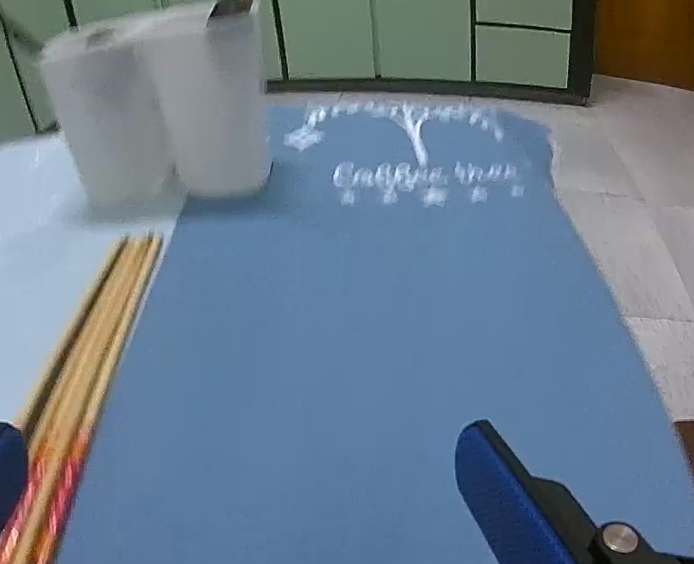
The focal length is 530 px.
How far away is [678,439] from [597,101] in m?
2.085

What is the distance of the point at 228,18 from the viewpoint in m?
0.275

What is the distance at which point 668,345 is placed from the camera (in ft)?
2.986

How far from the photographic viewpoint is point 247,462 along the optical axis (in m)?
0.192

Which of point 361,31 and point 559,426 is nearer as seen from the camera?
point 559,426

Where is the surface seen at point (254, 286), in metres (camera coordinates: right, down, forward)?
(-0.049, 0.002, 0.275)

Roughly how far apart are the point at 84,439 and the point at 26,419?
35 mm

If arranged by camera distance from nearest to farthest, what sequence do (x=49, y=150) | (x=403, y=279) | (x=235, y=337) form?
(x=235, y=337), (x=403, y=279), (x=49, y=150)

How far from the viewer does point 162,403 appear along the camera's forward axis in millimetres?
214

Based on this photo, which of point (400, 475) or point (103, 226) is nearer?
point (400, 475)

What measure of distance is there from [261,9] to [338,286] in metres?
1.877

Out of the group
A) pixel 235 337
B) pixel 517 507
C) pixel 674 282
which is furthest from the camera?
pixel 674 282

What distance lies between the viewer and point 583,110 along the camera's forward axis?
1.815 meters

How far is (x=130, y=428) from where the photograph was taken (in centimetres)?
20.4

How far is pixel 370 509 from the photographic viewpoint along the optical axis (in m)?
0.177

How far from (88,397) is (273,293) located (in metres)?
0.107

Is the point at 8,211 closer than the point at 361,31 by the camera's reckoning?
Yes

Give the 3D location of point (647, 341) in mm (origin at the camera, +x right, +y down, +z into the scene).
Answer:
(609, 114, 924)

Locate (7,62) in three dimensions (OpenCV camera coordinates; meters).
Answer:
(-1.236, -0.848, 1.544)

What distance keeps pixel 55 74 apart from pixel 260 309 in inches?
8.15

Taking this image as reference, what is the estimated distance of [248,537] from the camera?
0.168m

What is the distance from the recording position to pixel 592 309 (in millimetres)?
254

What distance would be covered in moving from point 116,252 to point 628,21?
8.499ft
